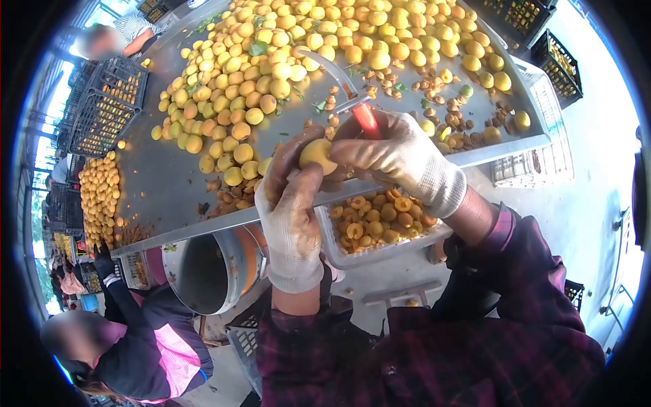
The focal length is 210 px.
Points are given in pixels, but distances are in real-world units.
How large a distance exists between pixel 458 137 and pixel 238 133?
0.455 meters

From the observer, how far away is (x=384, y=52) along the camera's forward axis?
36.0 centimetres

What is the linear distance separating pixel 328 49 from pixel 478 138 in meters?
0.376

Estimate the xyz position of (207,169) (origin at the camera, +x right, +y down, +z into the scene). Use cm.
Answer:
(-28.7, -7.1, 41.2)

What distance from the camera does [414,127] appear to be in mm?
185

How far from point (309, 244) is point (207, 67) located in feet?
1.919

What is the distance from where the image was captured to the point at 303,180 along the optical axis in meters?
0.178

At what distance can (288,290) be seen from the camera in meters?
0.188

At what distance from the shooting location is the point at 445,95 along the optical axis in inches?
14.57

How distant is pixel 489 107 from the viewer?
0.345 m

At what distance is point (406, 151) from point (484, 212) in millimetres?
113

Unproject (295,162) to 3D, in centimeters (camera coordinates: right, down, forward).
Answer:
(-3.9, -3.9, 21.3)

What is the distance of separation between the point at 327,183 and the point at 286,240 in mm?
91

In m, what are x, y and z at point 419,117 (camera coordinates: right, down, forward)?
(0.175, -0.167, 0.369)

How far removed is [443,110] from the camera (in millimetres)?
375

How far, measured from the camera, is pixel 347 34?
379 millimetres

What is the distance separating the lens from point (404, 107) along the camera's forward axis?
0.381 metres

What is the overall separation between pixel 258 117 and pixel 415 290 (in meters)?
0.787
